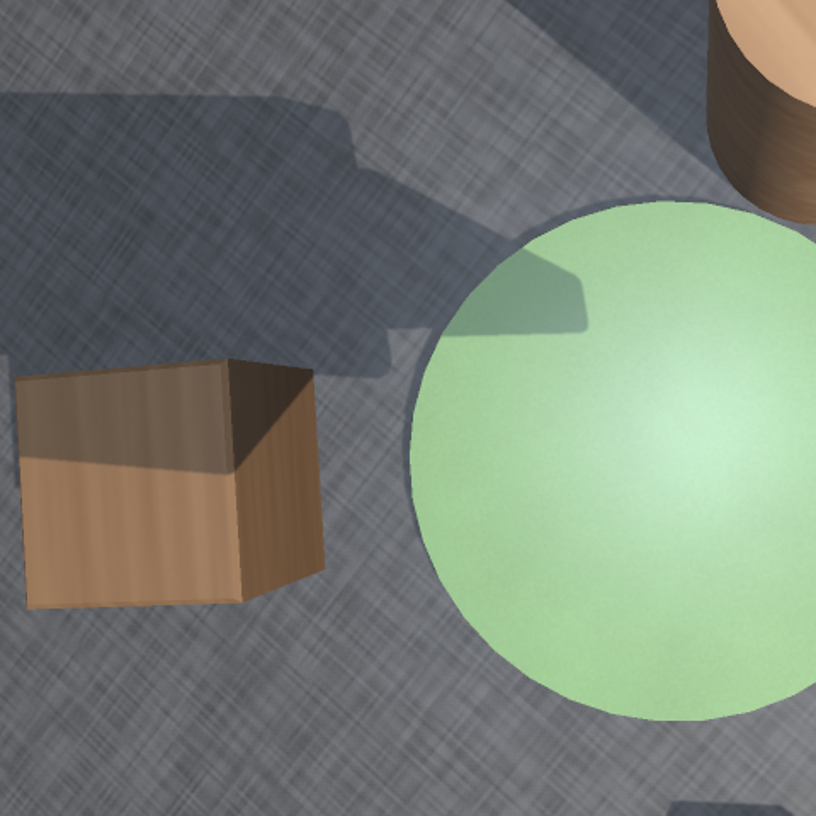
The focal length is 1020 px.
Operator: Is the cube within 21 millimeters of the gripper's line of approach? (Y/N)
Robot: N
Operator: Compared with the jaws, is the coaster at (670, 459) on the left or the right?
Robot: Right
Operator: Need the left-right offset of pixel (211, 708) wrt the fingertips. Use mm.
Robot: 40 millimeters left
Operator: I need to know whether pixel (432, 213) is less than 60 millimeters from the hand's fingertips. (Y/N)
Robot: N
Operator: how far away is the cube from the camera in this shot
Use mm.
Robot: 168 millimeters
